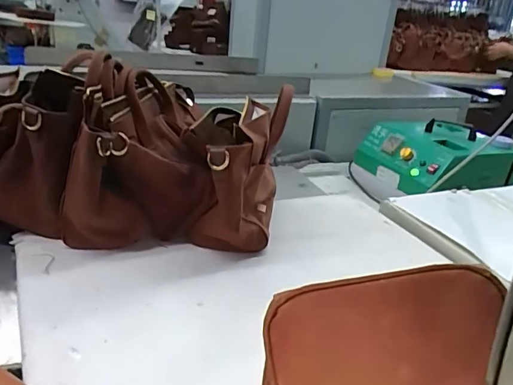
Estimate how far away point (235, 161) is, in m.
0.652
